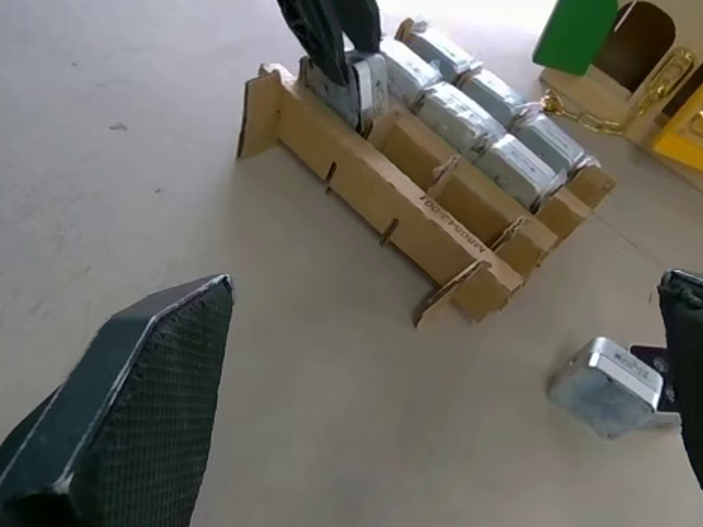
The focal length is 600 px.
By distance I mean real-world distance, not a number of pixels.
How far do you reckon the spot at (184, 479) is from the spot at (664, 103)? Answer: About 47.5 cm
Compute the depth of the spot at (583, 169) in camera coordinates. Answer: About 33.6 cm
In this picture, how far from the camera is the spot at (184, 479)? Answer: About 8.0 cm
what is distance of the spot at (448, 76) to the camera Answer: About 35.2 cm
